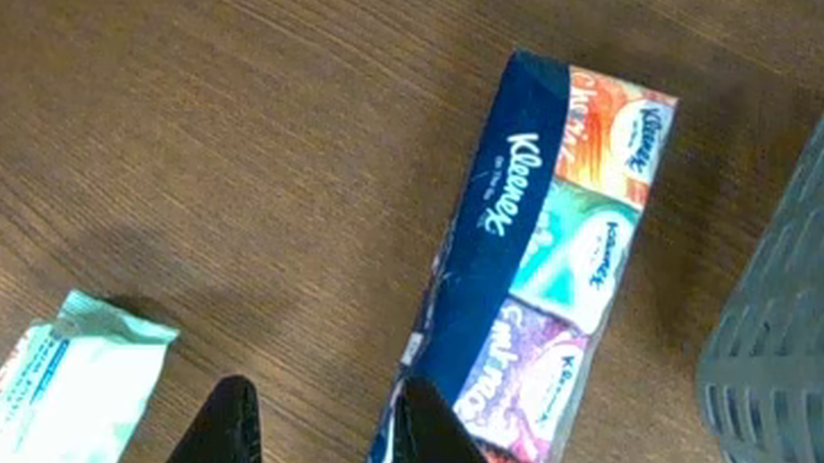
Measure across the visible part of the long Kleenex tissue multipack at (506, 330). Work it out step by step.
True span: about 7.0 cm
Endpoints: (423, 301), (592, 361)
Span in pixels = sqrt((592 - 423)^2 + (361 - 301)^2) = 179 px
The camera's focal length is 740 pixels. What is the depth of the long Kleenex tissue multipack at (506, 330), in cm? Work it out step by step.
Depth = focal length * true span / span in pixels = 740 * 7.0 / 179 = 28.9 cm
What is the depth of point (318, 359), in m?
0.343
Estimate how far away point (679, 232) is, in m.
0.348
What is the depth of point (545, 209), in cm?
29.4
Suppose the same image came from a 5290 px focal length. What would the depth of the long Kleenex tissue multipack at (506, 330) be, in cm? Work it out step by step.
Depth = focal length * true span / span in pixels = 5290 * 7.0 / 179 = 206.9 cm
